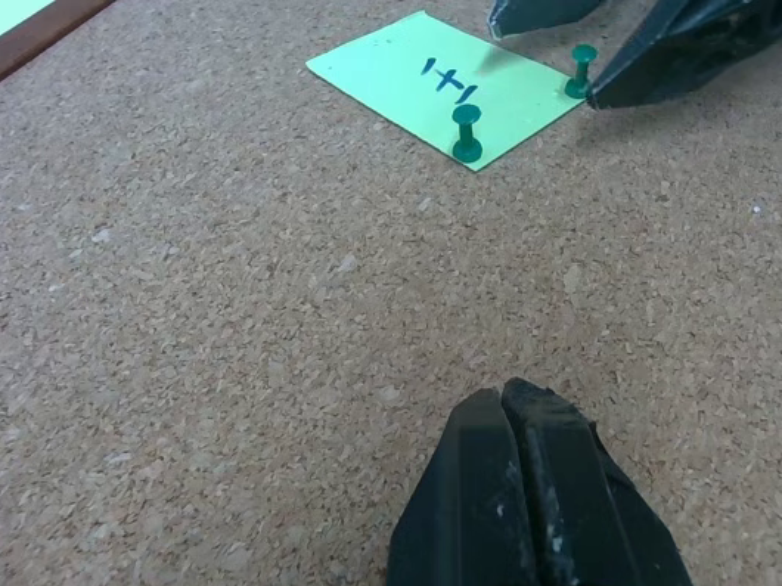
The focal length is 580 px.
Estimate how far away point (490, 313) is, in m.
0.118
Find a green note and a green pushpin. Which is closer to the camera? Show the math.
Green note: pixel (413, 70), depth: about 17.3 cm
Green pushpin: pixel (468, 148), depth: about 14.6 cm
Depths: 14.6 < 17.3
Closer: green pushpin
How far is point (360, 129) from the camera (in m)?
0.157
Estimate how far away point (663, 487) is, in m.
0.096
